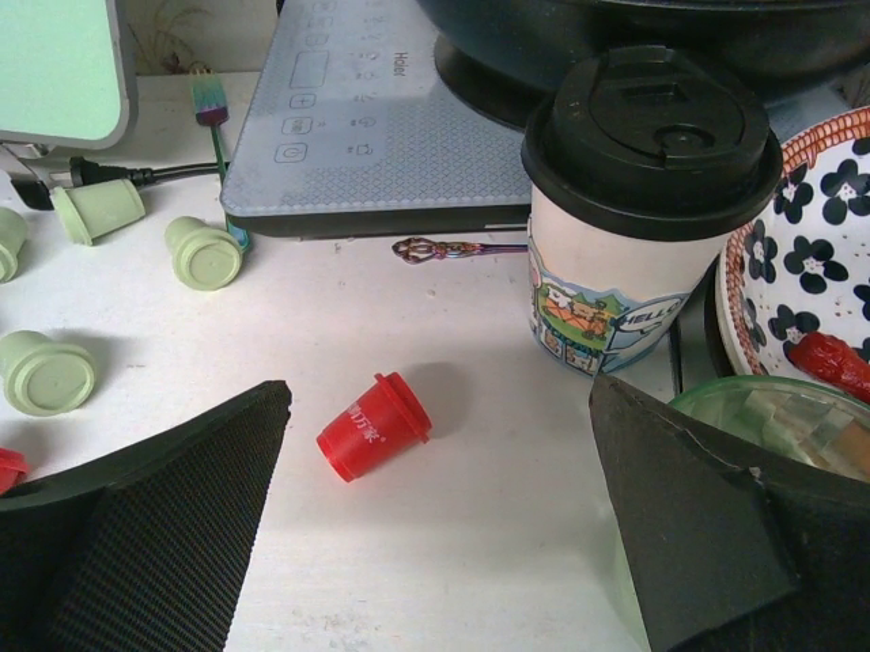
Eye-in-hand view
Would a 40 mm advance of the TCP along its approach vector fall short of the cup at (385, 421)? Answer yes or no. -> no
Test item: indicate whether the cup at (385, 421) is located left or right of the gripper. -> Looks like left.
